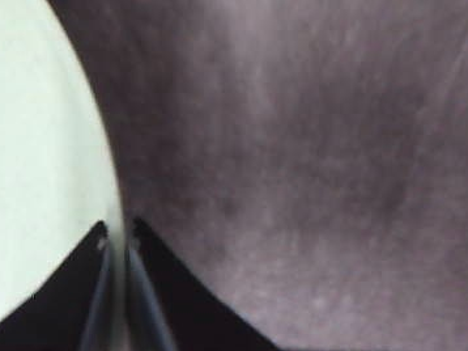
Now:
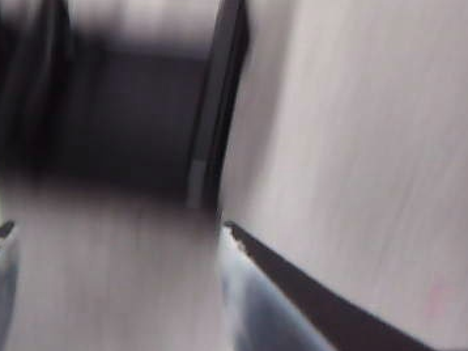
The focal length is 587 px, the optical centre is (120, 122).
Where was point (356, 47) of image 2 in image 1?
out of view
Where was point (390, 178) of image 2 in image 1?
out of view
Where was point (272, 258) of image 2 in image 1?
on the gripper
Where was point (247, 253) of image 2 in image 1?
on the gripper
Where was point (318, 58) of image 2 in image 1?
out of view
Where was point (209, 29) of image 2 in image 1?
out of view
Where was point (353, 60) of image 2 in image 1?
out of view
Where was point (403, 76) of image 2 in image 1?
out of view
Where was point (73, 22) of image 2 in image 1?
out of view
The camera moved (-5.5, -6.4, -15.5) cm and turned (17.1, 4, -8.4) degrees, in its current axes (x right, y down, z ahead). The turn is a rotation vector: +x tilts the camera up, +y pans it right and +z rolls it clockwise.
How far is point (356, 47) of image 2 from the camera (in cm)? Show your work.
Same point in image 1: out of view, so can't triangulate
Depth by eye ≈ 35.7 cm
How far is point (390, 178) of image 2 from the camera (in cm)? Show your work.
Same point in image 1: out of view, so can't triangulate
Depth by eye ≈ 32.5 cm
